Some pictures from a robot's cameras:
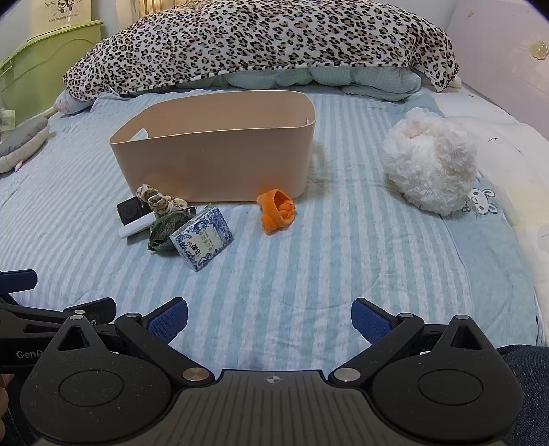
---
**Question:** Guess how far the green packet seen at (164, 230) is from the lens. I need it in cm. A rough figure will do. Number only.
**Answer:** 28

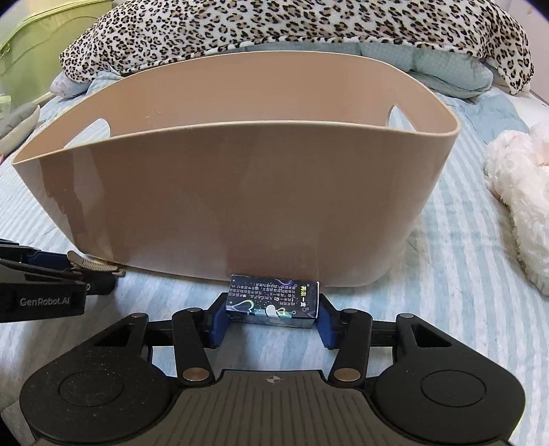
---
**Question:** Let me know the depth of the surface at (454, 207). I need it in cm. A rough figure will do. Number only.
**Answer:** 21

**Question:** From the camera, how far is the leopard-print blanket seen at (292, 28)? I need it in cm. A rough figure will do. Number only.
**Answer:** 45

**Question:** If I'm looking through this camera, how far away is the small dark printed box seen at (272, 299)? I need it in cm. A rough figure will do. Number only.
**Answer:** 12

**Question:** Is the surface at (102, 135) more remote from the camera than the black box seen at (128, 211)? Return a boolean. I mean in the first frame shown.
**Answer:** true

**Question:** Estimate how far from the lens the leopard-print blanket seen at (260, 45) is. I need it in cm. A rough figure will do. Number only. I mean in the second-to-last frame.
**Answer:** 63

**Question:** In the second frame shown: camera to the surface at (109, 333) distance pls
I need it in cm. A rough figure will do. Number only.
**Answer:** 7

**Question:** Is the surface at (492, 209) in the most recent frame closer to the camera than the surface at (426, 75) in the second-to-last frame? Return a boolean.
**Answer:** true

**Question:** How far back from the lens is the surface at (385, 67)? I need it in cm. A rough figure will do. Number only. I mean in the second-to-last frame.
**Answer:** 61

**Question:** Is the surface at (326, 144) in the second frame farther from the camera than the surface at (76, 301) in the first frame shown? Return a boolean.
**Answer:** false

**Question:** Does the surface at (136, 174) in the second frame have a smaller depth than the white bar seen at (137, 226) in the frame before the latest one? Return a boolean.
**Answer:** true

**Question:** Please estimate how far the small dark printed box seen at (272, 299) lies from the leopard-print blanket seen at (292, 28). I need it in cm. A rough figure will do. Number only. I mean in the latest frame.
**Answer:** 63

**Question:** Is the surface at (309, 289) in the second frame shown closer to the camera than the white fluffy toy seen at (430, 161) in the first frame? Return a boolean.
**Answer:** true

